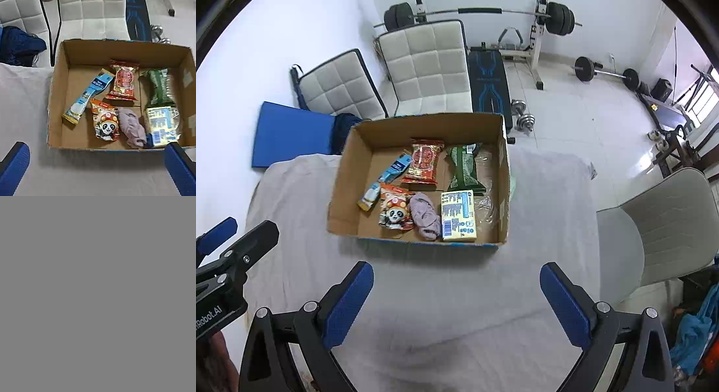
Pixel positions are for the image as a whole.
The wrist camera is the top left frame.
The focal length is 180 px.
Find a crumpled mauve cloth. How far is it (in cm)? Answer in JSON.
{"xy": [133, 127], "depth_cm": 38.6}
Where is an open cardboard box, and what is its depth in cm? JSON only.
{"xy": [58, 98], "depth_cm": 40.8}
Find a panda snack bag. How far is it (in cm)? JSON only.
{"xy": [105, 125], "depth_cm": 40.1}
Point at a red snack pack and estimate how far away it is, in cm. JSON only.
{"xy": [124, 84], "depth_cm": 46.0}
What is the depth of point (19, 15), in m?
0.875
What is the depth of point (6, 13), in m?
0.845
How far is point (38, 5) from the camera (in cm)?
85.3
